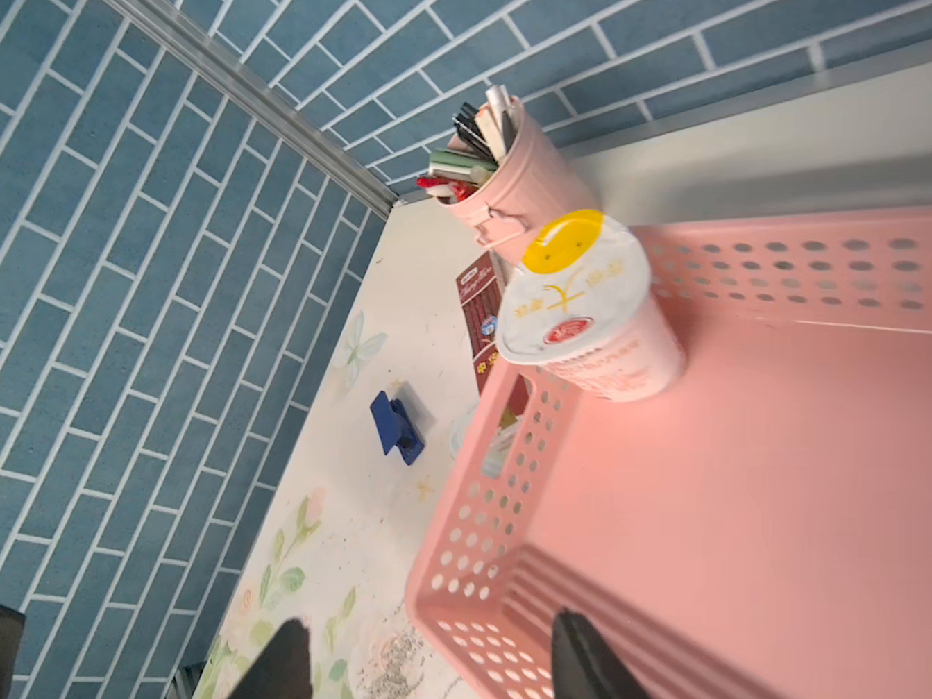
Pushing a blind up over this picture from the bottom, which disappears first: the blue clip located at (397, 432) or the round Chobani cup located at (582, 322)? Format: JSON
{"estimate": "the blue clip"}
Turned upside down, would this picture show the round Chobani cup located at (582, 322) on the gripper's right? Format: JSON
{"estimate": "no"}
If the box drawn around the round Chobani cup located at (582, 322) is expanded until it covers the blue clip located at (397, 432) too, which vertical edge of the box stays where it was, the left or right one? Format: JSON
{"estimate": "right"}
